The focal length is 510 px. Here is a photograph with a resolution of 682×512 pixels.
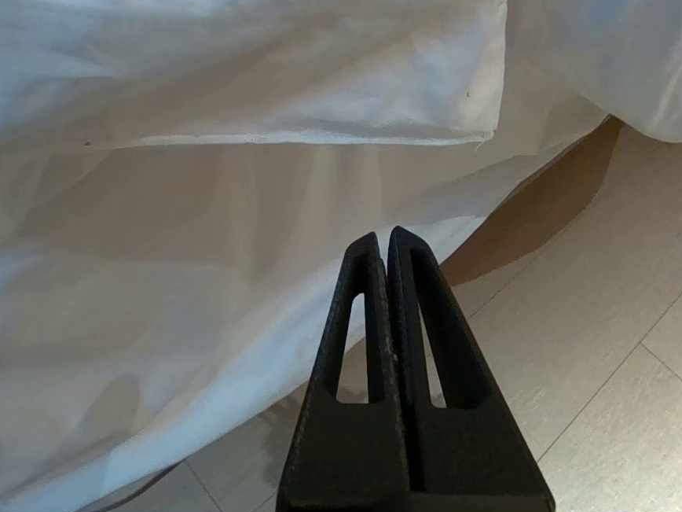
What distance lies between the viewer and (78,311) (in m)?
0.222

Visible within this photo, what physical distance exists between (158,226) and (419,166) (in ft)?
0.635

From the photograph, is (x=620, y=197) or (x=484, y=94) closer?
(x=484, y=94)

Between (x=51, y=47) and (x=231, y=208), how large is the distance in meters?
0.158

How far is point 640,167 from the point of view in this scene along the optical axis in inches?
38.29

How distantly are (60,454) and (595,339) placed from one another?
74.7 cm

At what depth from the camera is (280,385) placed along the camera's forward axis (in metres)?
0.365

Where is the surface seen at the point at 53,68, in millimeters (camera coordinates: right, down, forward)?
(-55, -36, 99)

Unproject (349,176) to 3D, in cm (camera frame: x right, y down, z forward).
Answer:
(0.5, -4.7, 30.7)

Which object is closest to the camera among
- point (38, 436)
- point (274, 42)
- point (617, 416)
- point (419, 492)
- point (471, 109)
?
point (419, 492)

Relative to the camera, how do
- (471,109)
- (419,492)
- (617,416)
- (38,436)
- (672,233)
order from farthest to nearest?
(672,233), (617,416), (38,436), (471,109), (419,492)

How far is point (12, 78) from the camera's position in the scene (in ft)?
0.317

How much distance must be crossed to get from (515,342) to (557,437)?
144 mm

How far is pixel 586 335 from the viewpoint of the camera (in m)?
0.787

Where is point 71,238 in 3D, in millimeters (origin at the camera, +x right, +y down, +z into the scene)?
(-103, -6, 194)

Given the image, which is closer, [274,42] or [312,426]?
[312,426]

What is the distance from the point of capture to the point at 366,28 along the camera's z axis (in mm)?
132

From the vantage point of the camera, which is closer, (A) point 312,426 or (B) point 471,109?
(A) point 312,426

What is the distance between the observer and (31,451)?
25.1cm

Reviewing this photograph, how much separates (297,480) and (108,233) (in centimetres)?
16.8

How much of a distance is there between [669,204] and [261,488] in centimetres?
85.3

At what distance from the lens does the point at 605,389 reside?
744 millimetres

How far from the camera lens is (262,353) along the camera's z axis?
0.363 m
